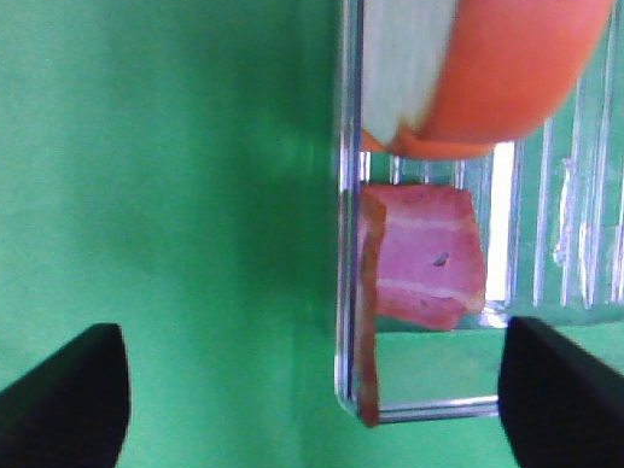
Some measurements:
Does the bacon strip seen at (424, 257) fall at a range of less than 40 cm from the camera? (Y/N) Y.
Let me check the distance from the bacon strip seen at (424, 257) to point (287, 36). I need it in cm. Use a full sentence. As the crow flies, the bacon strip seen at (424, 257) to point (287, 36) is 8.7 cm.
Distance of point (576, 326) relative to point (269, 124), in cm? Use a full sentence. The Euclidean distance from point (269, 124) to point (576, 326) measures 13.6 cm.
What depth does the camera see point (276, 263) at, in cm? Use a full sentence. Relative to the camera, point (276, 263) sits at a depth of 19.9 cm.
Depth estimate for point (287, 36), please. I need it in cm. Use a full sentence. Point (287, 36) is at a depth of 18.7 cm.
